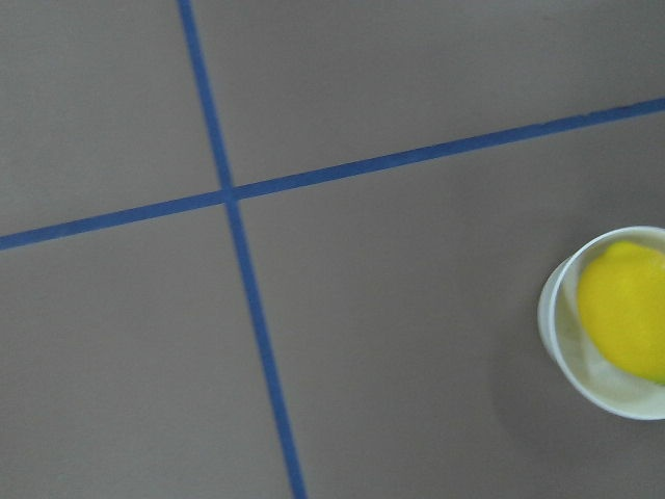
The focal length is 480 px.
| point (x=60, y=352) distance from lens | 0.322 m. |
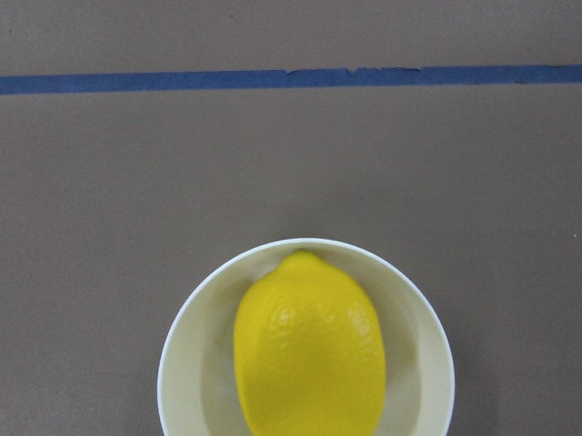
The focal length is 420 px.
| point (x=375, y=227) distance from lens | 0.217 m. |
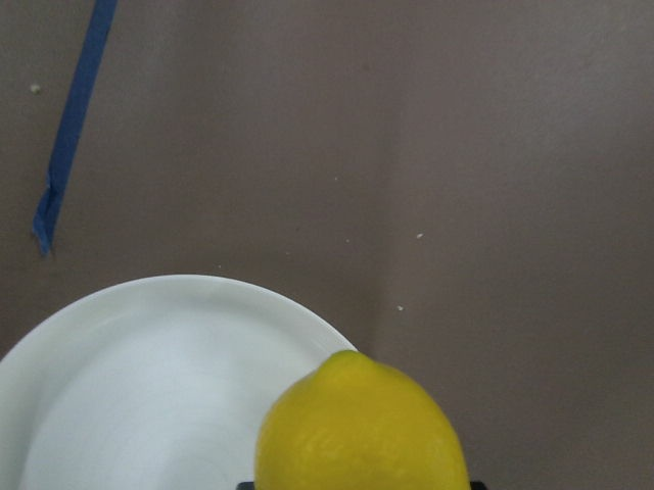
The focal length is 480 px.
| point (x=316, y=413) distance from lens | 0.149 m. |
